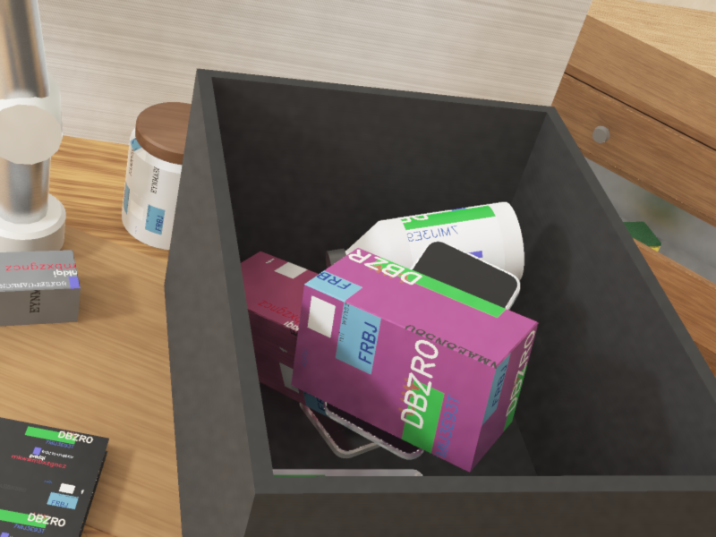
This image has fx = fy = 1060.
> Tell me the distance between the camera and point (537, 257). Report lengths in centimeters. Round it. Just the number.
88
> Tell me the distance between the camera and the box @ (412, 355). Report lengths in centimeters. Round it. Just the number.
63
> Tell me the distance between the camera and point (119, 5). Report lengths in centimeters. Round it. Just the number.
114
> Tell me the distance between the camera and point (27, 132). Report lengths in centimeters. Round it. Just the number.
84
